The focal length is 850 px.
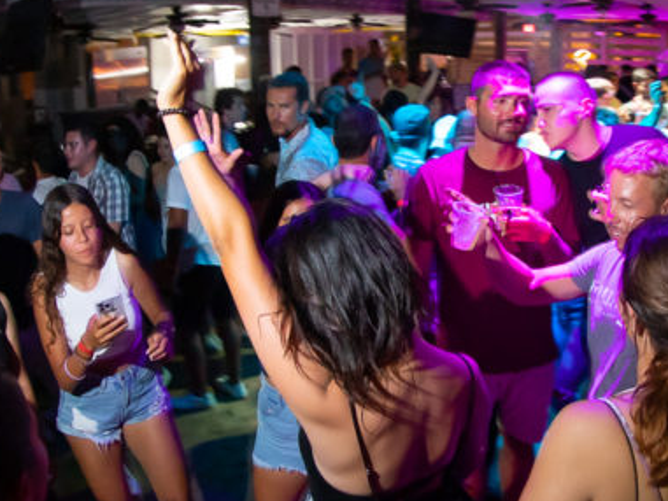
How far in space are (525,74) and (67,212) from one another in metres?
1.85

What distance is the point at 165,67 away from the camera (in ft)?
61.4

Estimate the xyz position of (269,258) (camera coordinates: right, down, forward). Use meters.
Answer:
(-0.17, 0.02, 2.22)

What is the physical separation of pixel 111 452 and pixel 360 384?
1566mm

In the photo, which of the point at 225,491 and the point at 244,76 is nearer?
the point at 225,491

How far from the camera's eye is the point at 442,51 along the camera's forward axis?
1094 centimetres

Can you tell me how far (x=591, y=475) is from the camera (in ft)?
5.04

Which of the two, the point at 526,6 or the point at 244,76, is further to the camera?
the point at 244,76

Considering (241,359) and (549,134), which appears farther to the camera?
(241,359)

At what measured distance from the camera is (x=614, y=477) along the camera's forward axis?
1.53 meters

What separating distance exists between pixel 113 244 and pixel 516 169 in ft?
5.38

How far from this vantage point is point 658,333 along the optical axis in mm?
1663

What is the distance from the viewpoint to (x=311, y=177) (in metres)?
4.80

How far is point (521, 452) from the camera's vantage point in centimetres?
346

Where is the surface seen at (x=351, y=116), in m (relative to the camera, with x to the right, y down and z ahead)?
(0.08, -0.65, 4.13)

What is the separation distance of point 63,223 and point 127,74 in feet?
53.0

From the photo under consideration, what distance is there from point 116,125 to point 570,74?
206 inches

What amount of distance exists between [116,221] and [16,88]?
912cm

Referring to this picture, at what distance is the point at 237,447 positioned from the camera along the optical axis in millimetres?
4752

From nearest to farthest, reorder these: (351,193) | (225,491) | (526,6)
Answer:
1. (351,193)
2. (225,491)
3. (526,6)

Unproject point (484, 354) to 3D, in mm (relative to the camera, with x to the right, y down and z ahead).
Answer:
(600, 417, 3353)

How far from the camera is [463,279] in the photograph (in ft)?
11.2

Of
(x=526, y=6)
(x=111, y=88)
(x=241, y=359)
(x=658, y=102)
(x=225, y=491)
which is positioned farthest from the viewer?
(x=111, y=88)
